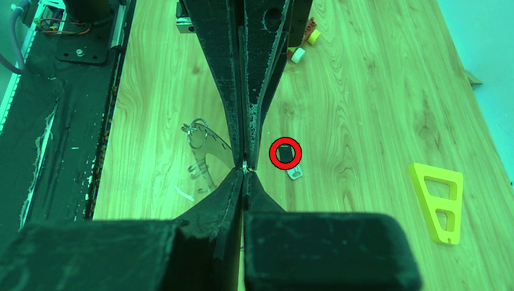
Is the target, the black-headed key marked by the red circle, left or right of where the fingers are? right
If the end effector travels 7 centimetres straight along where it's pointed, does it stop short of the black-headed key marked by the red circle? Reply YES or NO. YES
